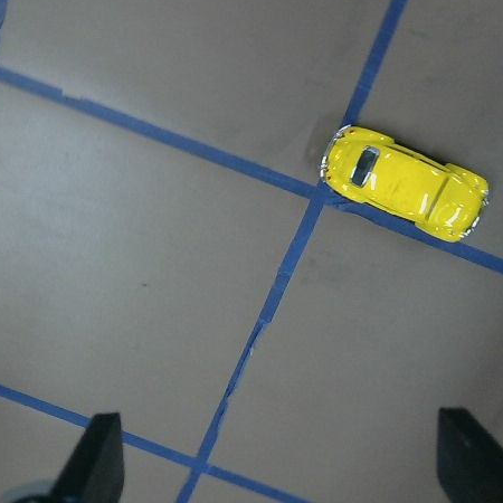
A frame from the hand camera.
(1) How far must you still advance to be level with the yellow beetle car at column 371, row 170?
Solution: About 17.9 cm, forward only.
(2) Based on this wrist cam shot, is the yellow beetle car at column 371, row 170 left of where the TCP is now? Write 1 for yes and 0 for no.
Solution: 0
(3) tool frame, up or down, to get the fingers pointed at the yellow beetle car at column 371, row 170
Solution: The gripper should go up.
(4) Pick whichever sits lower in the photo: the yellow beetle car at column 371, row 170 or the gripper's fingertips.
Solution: The gripper's fingertips are lower in the photo.
